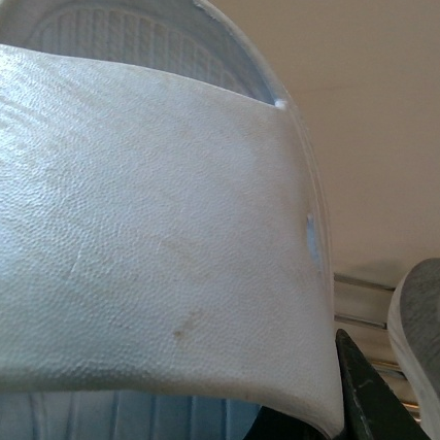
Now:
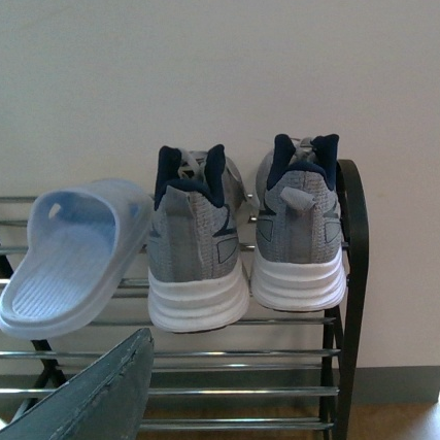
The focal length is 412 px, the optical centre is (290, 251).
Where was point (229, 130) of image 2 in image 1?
[344, 206]
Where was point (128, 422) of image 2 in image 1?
on the gripper
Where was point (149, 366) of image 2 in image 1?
on the gripper
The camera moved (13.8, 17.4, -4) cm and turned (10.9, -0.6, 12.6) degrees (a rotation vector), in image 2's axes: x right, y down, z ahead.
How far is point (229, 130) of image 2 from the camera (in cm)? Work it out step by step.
In image 1: (344, 206)
Lens distortion: small
Corrected for the turn = (344, 206) rotated by (-10.9, 0.6, -12.6) degrees = (346, 273)
Parallax in y = 273 - 130 = 143 px
Pixels from centre = 273 - 251 = 22 px
Depth = (focal length · move down - pixels from centre · move ahead) / parallax = (412 · 17.4 - 22 · (-4)) / 143 = (7168.8 - (-88)) / 143 = 7256.8 / 143 = 50.7 cm
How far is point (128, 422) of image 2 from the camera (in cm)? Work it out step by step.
In image 1: it moves with the camera, so can't triangulate
Depth by eye ≈ 8.7 cm
